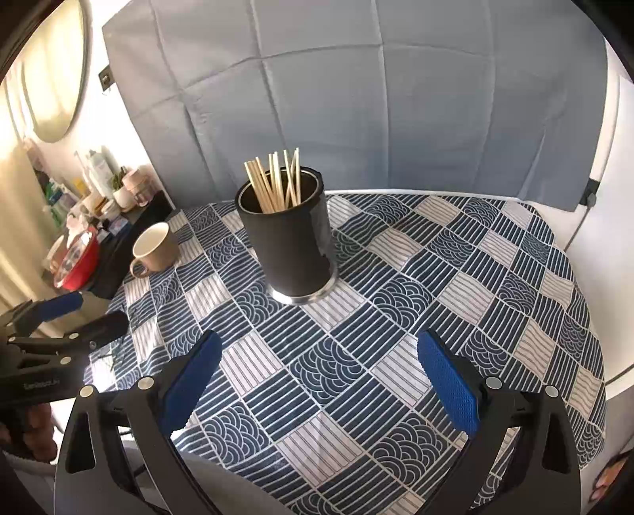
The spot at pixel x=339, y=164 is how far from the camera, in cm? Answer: 46.2cm.
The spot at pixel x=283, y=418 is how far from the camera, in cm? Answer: 24.8cm.
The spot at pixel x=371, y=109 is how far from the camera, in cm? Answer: 35.8cm.
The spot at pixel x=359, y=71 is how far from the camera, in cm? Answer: 30.5cm.
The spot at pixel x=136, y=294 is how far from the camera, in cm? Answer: 41.4cm.
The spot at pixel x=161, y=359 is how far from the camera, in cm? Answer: 31.2cm.
